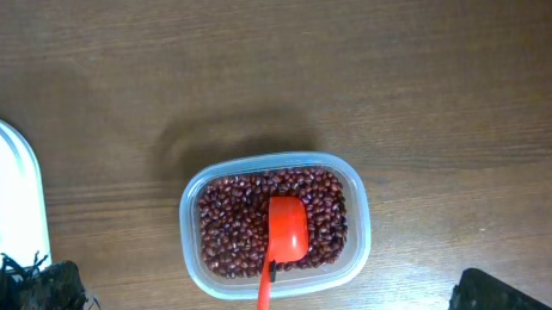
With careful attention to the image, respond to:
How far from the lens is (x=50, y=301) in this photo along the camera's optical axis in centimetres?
8.2

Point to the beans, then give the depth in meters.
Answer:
(234, 222), 0.356 meters

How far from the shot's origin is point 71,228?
40.0 centimetres

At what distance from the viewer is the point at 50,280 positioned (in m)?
0.083

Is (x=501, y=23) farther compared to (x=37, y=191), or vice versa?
(x=501, y=23)

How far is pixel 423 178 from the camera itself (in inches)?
16.25

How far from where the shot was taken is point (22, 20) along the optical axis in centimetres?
40.9

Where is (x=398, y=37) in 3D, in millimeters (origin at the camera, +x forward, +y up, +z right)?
(420, 128, 134)

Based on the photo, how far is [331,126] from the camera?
1.353 feet

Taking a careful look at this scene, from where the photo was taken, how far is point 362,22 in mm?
419

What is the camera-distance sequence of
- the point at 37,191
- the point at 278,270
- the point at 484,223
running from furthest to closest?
1. the point at 484,223
2. the point at 37,191
3. the point at 278,270

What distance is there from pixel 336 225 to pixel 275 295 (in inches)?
3.28

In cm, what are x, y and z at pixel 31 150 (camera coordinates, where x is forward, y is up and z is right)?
(39.1, 0.4, -24.9)

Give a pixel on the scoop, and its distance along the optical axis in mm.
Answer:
(286, 227), 332 mm

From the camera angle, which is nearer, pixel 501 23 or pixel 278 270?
pixel 278 270

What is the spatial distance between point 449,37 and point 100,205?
0.415 meters

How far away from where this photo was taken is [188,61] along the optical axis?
0.412 meters

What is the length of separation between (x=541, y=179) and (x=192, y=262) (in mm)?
372

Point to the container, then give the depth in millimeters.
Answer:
[363,227], 337 millimeters

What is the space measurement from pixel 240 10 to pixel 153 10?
0.310 ft
